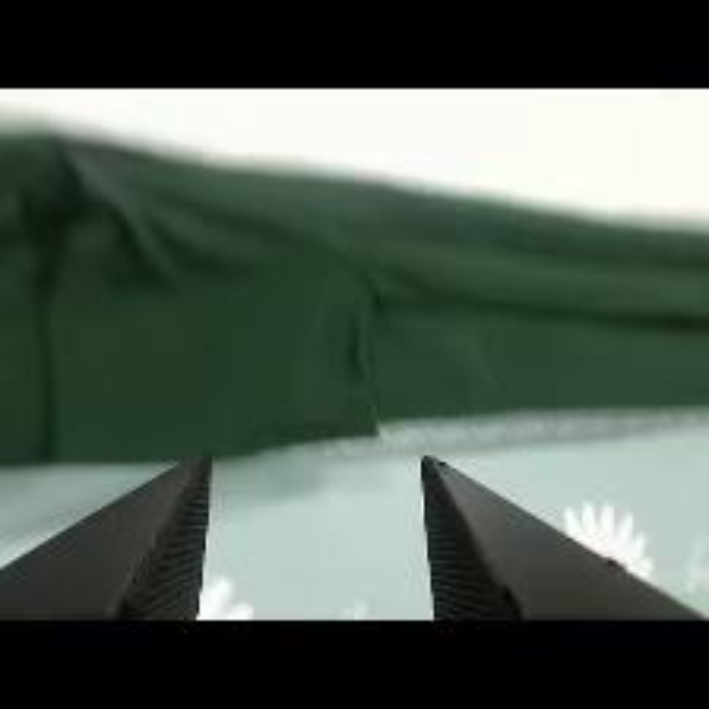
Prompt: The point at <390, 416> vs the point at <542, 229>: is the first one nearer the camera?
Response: yes

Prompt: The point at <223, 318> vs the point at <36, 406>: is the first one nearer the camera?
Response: no

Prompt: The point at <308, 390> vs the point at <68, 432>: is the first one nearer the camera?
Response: no

